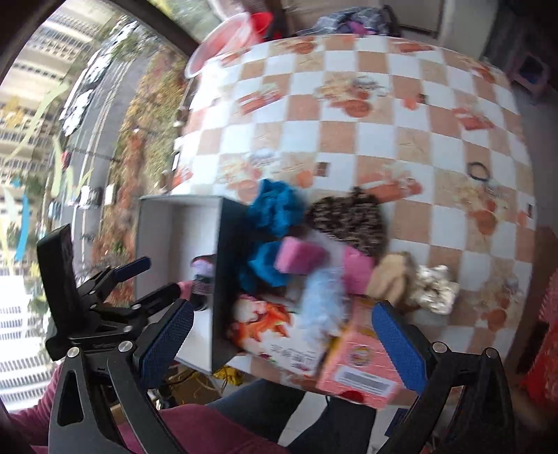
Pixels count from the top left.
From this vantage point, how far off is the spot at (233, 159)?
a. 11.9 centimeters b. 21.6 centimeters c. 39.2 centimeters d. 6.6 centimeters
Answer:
c
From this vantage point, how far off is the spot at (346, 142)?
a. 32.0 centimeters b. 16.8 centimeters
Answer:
a
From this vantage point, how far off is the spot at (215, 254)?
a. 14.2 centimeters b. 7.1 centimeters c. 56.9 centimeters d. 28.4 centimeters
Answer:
d
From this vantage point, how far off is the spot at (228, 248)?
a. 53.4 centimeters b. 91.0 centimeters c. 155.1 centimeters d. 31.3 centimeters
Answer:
d
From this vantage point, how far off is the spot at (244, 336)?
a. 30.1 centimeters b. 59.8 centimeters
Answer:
a
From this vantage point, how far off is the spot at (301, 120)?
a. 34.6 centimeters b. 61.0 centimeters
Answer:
a
